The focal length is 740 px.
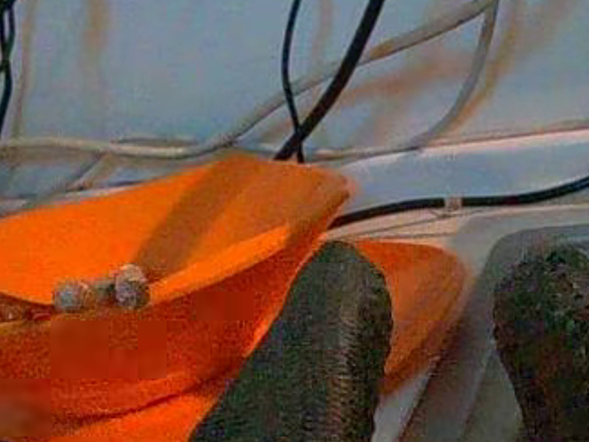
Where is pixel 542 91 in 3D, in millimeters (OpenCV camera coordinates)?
(133, -70, 378)

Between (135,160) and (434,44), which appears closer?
(434,44)

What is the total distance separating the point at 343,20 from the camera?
0.398 meters

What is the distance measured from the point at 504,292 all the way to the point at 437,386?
14.0 cm

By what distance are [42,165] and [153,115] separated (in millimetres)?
103

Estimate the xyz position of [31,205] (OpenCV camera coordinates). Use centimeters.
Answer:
(-18.0, -1.1, 54.2)

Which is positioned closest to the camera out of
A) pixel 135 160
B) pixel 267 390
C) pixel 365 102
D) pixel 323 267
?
pixel 267 390

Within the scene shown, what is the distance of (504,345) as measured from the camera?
0.331 ft

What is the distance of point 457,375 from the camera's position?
238 millimetres

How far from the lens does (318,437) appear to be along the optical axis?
2.51 inches

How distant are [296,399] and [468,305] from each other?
22.9 centimetres

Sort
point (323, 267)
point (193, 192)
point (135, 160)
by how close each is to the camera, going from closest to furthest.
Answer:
point (323, 267) → point (193, 192) → point (135, 160)

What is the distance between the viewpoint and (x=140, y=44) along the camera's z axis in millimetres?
469

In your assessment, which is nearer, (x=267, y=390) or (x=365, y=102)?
(x=267, y=390)

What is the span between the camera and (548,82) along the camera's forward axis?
37.5 centimetres

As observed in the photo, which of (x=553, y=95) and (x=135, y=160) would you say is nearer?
(x=553, y=95)

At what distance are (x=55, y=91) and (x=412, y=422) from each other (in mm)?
381

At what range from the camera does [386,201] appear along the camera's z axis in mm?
421

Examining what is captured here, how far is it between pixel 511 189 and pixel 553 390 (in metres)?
0.329

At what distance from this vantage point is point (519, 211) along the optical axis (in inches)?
14.98

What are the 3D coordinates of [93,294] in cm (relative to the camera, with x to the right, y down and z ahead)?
(-5.3, 2.0, 20.7)

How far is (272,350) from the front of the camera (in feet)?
0.251

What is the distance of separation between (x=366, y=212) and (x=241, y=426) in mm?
344
